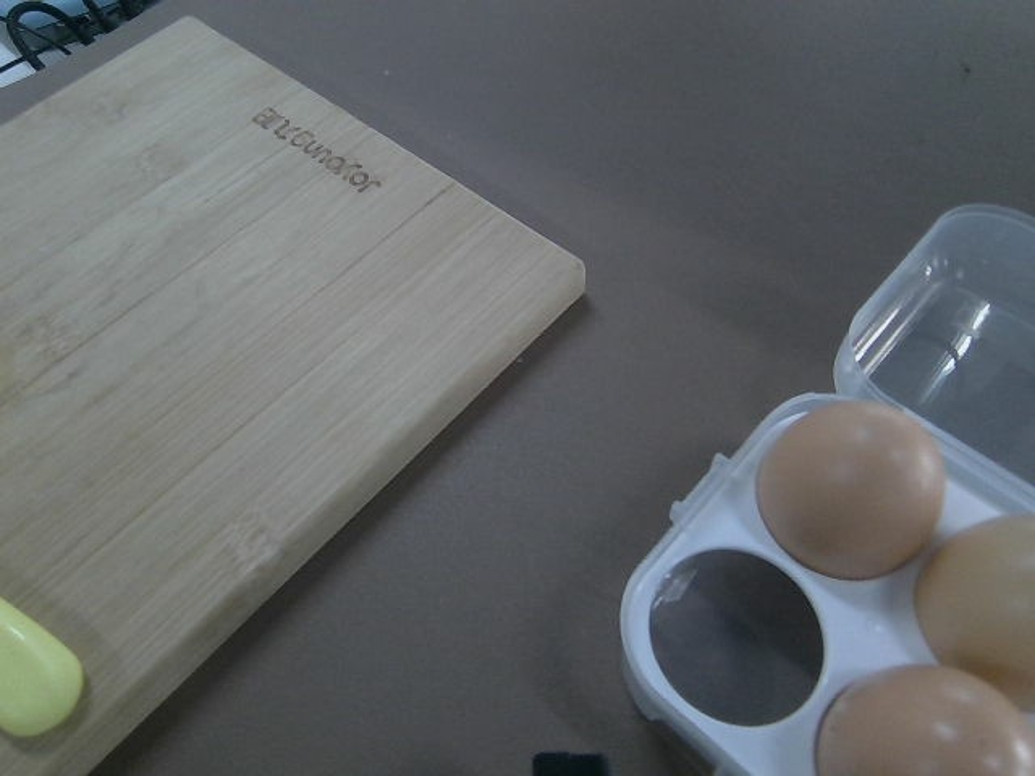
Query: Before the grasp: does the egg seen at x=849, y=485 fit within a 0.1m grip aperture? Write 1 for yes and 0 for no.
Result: 1
